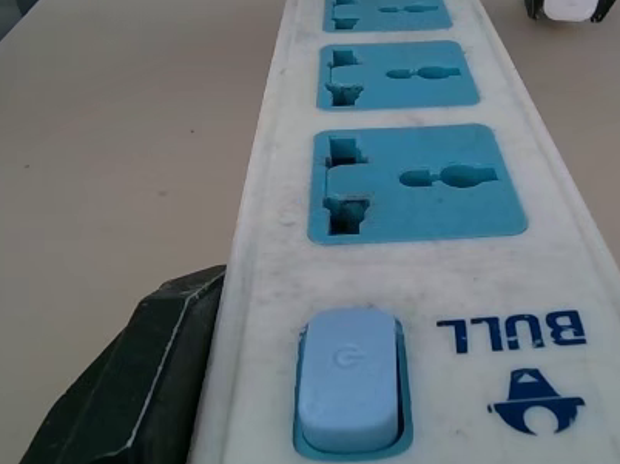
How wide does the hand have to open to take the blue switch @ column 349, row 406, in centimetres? 1.1
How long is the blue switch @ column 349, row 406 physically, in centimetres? 1.7
